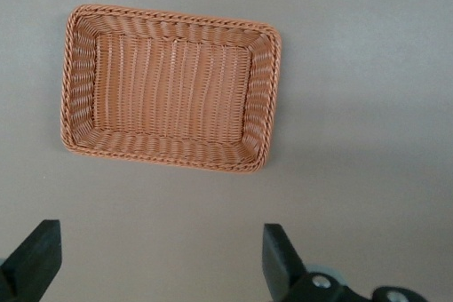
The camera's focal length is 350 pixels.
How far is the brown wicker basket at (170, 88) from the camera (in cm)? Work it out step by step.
Real size ≈ 34.2 cm
Opposite edges: (64, 77), (275, 99)
Size in the image = √((275 − 64)² + (99 − 77)²) = 212 px
Distance = focal length × real size ÷ size in the image = 350 × 34.2 ÷ 212 = 56.5 cm
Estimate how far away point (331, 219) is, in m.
0.632
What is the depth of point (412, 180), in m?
0.622
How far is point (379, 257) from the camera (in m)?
0.638
